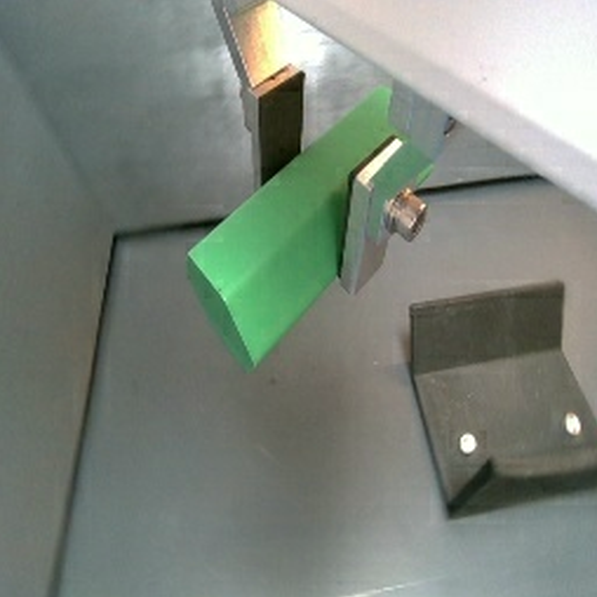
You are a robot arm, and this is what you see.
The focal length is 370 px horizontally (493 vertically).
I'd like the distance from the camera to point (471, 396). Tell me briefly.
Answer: The camera sees point (471, 396) at a depth of 0.271 metres.
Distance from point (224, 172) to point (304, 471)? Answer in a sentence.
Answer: A straight line from point (304, 471) to point (224, 172) would be 0.217 metres long.
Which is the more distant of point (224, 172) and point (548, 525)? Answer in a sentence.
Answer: Checking point (224, 172) against point (548, 525), the farther from the camera turns out to be point (224, 172).
